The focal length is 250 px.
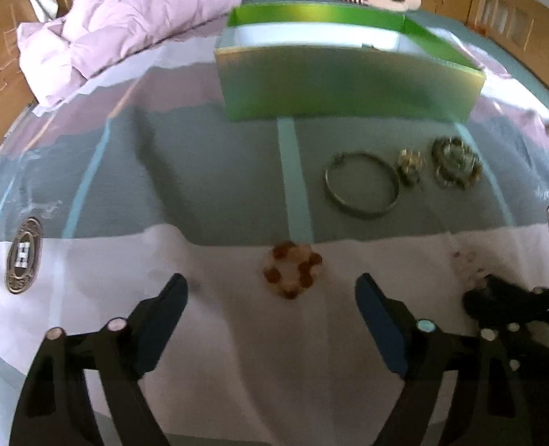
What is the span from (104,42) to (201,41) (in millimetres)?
192

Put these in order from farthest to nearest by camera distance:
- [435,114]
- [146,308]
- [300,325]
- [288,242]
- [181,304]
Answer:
1. [435,114]
2. [288,242]
3. [300,325]
4. [181,304]
5. [146,308]

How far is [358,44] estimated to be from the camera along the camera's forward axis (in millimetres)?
287

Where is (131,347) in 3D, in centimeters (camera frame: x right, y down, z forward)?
(-4.7, 4.2, 6.3)

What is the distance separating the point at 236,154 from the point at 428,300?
0.572ft

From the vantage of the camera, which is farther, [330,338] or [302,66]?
[302,66]

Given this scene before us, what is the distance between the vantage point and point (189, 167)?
0.595ft

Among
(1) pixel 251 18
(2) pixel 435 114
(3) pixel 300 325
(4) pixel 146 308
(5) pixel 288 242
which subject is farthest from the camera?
(1) pixel 251 18

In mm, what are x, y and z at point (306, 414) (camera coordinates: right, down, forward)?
(17, 102, 99)

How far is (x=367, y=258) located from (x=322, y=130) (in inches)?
4.62

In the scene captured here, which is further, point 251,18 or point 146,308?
point 251,18

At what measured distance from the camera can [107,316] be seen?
0.12m

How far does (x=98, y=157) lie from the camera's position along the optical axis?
0.20 metres

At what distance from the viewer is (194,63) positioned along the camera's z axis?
28.2 centimetres

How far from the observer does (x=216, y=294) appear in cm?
13.3

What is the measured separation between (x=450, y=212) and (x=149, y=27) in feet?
1.81

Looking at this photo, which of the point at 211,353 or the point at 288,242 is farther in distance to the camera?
the point at 288,242

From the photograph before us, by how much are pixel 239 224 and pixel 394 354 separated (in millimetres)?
117

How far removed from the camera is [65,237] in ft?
0.50

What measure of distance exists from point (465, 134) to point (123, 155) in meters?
0.36

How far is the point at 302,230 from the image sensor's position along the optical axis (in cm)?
15.3

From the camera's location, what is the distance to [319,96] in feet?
0.61

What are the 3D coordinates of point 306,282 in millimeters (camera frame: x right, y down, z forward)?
(17, 33, 130)
